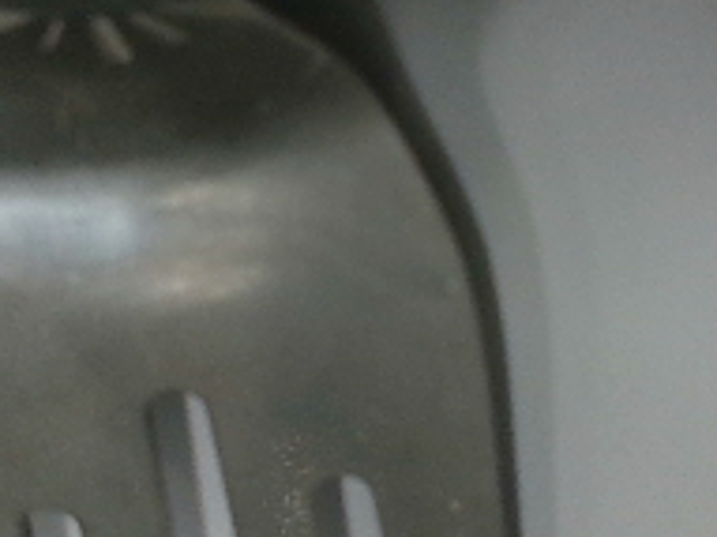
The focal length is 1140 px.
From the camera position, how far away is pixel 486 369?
3.06 inches

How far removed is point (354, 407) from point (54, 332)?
21mm

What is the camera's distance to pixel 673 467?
0.082 meters

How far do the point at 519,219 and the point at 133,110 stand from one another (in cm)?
2.6

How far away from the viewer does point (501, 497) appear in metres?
0.081

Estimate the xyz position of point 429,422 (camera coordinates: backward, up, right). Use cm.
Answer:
(-7.9, -1.1, 0.5)

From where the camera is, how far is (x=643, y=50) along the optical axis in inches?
2.86

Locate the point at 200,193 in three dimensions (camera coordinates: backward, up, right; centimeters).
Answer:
(-7.4, 0.5, -1.0)

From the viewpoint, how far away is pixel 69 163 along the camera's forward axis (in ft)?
0.241

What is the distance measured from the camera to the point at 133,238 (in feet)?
0.246

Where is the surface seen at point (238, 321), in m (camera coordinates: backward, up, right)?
(-0.077, -0.003, -0.008)

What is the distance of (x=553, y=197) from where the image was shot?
0.251 ft

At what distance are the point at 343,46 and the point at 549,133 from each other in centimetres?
1.5

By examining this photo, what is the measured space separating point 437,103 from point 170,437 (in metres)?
0.030

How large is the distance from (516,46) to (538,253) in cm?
1.4

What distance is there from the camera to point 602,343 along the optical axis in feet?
0.261

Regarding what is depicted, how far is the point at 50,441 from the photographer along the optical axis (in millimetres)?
81
